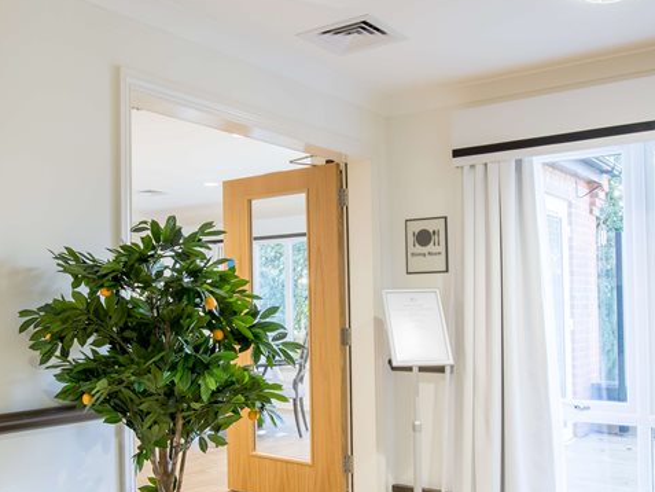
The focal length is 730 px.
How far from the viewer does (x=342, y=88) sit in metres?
4.16

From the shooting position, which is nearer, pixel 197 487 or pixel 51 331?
pixel 51 331

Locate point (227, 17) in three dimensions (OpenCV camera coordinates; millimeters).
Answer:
(-437, -959, 3165)

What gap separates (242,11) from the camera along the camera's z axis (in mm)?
3124

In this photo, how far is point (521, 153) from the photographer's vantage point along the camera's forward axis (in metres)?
4.10

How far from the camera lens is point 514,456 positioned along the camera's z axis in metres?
3.94

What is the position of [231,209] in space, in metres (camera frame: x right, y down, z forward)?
(-0.66, -0.24, 4.90)

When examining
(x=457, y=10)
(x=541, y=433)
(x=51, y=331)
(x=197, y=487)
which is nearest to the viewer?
(x=51, y=331)

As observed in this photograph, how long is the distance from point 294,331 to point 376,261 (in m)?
0.90

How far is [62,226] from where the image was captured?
2516 millimetres

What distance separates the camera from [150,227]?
7.51 ft

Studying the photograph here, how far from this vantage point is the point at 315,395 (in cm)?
449

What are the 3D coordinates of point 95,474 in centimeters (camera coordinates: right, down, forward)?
(-85, 84, 253)

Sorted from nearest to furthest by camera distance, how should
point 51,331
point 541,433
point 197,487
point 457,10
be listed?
point 51,331, point 457,10, point 541,433, point 197,487

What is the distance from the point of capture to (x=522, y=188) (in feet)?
13.6

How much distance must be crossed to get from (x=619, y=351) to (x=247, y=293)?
2669 mm

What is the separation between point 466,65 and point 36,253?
2.53 meters

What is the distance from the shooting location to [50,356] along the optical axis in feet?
7.16

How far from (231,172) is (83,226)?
4.20m

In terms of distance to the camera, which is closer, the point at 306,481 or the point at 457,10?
the point at 457,10

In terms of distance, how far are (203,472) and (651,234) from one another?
340cm

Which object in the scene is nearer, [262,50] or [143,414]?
[143,414]

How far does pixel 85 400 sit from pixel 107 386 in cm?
9
